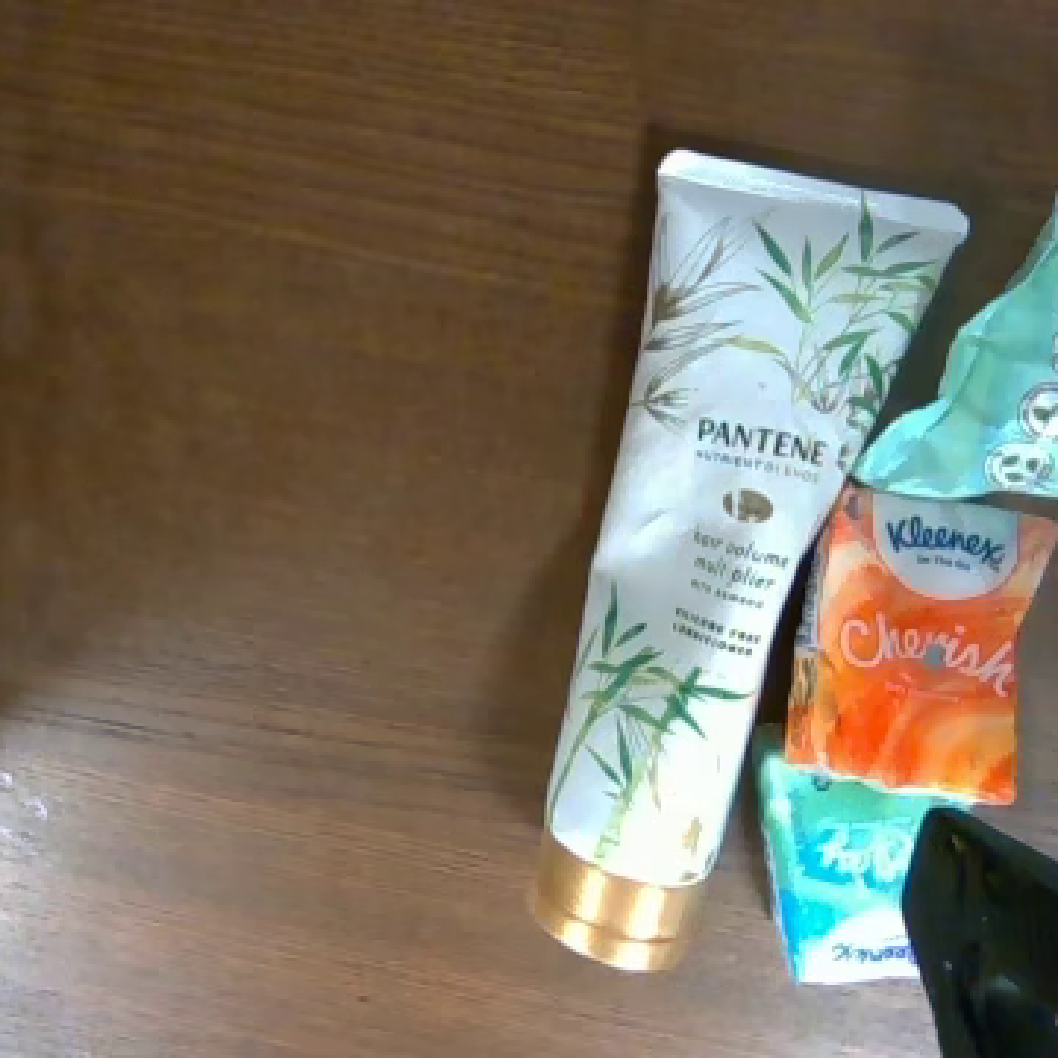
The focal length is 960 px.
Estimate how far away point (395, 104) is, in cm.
25.7
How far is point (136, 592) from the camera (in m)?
0.303
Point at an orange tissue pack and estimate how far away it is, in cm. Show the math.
Location: (927, 562)
Opposite edges: (892, 790), (941, 503)
Size in pixels = √((941 - 892)² + (790 - 503)²) = 291 px
Real size ≈ 7.3 cm
Depth = focal length × real size / size in pixels = 960 × 7.3 / 291 = 24.1 cm
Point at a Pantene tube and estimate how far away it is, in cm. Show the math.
Location: (797, 265)
Opposite edges: (660, 968), (816, 181)
Size in pixels = √((816 - 660)² + (968 - 181)²) = 802 px
Real size ≈ 21.3 cm
Depth = focal length × real size / size in pixels = 960 × 21.3 / 802 = 25.5 cm
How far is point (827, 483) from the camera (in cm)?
23.5
